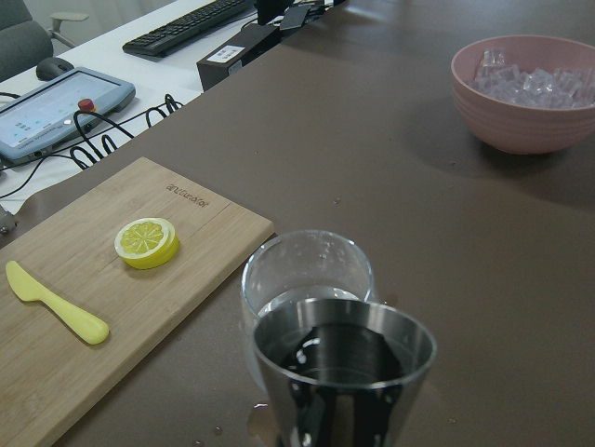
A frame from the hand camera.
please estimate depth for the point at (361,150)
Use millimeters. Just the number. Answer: 593
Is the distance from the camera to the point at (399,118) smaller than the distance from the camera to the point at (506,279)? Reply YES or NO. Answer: NO
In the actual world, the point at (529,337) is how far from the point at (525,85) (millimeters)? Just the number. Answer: 326
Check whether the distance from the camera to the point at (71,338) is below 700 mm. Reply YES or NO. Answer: YES
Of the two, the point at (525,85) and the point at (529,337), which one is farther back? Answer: point at (525,85)
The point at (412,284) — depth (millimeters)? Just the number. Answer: 431
